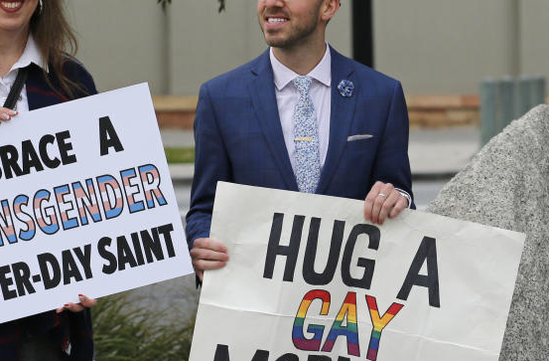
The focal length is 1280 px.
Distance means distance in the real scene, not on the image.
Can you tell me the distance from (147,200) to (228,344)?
42cm

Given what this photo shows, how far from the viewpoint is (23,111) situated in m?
3.13

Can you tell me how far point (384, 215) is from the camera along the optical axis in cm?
320

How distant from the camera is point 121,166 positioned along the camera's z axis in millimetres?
3236

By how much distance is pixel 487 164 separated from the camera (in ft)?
12.1

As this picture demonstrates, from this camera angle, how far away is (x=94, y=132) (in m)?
3.21

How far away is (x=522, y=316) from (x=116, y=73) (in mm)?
22659

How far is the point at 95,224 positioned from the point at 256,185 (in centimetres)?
43

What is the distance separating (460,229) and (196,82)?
906 inches

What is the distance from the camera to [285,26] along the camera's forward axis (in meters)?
3.25

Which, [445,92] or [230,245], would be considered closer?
[230,245]

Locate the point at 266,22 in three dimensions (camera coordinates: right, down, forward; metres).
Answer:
(-0.02, -0.40, 3.26)

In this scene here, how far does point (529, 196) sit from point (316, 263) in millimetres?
747

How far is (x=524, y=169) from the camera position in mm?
3679

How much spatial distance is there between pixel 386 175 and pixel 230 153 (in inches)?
16.2

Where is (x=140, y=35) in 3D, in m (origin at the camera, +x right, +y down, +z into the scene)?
(-2.70, -2.92, 25.75)

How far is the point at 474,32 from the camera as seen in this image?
2782 cm

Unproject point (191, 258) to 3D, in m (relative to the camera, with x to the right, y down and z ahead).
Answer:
(-0.21, 0.20, 3.29)

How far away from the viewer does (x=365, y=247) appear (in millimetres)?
3260

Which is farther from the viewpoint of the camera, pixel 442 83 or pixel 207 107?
pixel 442 83

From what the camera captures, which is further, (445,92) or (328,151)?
(445,92)
